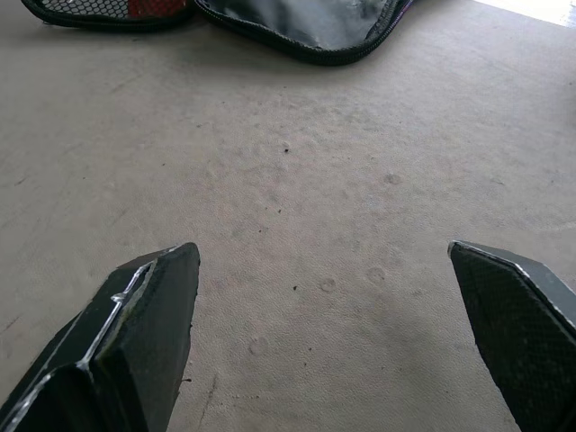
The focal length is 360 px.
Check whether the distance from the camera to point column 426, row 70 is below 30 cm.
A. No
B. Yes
B

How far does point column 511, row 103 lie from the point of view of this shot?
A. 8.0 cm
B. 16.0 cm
B

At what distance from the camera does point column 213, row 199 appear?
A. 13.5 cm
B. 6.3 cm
A

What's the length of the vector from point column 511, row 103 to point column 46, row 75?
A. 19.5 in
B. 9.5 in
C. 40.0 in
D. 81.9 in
B

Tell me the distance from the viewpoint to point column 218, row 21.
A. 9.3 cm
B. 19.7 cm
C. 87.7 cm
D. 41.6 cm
B

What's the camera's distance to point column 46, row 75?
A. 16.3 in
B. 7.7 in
B

